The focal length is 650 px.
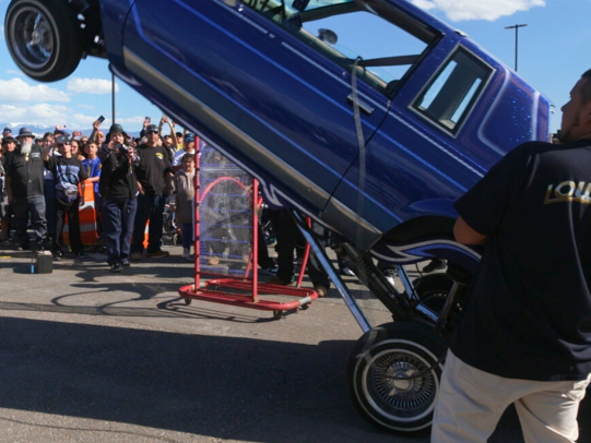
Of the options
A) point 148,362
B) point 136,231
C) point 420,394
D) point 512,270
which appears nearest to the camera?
point 512,270

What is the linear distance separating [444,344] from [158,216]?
7422 mm

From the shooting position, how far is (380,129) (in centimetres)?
390

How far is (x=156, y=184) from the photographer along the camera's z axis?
9.70 meters

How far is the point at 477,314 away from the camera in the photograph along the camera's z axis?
7.79 feet

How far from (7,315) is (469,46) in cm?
458

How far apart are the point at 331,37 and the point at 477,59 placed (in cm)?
91

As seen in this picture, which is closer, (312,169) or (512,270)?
(512,270)

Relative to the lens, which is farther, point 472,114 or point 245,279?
point 245,279

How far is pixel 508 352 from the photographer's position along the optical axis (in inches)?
90.1

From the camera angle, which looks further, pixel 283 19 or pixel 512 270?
pixel 283 19

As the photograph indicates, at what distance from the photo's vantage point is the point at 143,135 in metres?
10.8

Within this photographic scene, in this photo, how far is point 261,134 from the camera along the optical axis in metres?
4.04

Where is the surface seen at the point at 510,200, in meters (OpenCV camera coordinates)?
(0.69, -0.07, 2.30)

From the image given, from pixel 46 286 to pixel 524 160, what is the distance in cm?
642

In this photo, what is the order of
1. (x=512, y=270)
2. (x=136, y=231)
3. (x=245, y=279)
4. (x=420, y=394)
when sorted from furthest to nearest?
1. (x=136, y=231)
2. (x=245, y=279)
3. (x=420, y=394)
4. (x=512, y=270)

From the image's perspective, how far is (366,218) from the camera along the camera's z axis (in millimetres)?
3928

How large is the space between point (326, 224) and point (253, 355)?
1530 millimetres

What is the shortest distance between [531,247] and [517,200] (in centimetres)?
16

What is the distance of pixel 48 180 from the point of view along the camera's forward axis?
10534mm

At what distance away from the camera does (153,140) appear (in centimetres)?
985

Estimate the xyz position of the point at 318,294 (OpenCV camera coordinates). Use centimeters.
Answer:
(23, 81, 743)

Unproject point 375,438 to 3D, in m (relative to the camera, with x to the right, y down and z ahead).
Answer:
(0.42, 1.21, 3.78)
